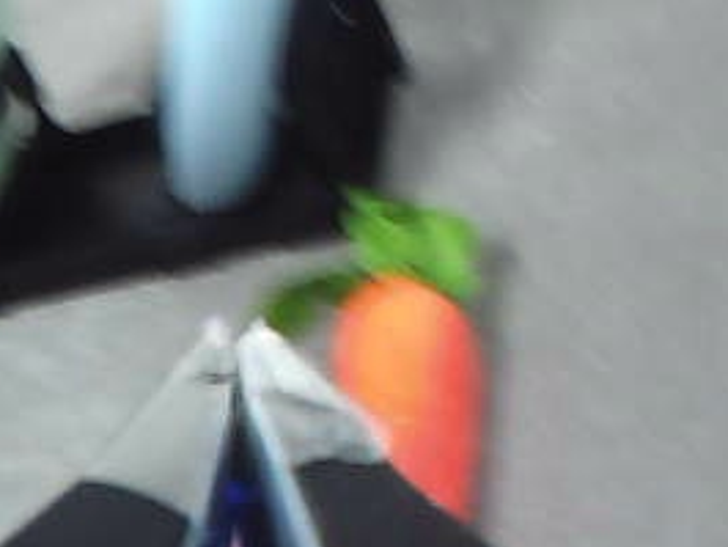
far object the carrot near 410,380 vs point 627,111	point 627,111
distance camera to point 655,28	20.2 inches
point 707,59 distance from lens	19.2 inches
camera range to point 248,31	16.0 inches
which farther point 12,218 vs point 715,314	point 12,218
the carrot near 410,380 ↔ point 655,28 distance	8.8 inches
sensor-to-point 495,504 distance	14.5 inches
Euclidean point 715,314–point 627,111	4.6 inches
